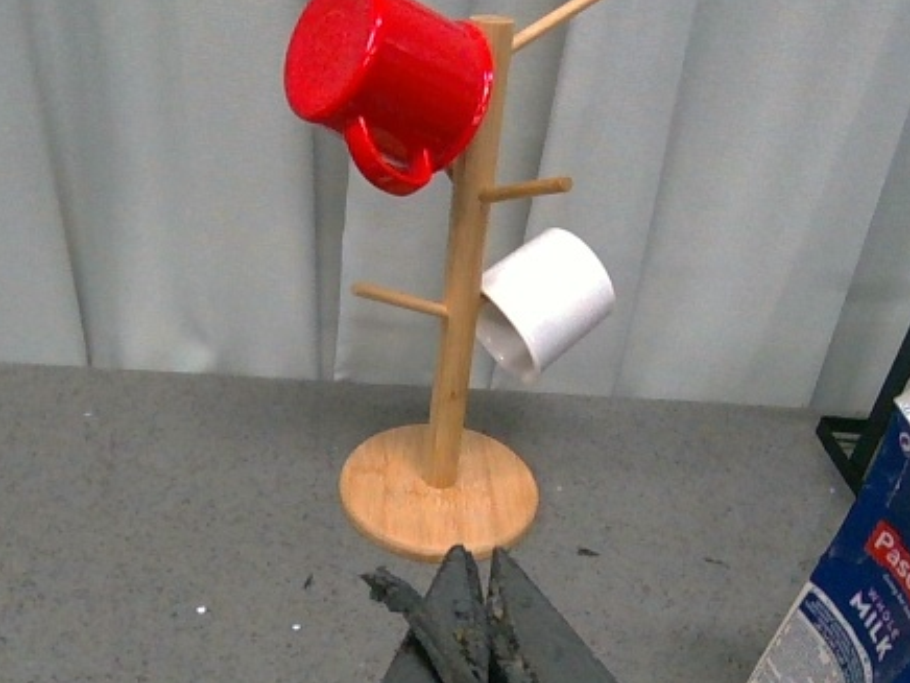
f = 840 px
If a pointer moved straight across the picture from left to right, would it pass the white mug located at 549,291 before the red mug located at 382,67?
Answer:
no
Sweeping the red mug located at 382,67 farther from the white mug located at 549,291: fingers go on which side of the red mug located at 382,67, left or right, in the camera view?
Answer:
right
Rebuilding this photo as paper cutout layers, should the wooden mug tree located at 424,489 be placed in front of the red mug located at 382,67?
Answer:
no
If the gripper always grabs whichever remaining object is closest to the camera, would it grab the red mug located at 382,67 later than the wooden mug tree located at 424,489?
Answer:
no
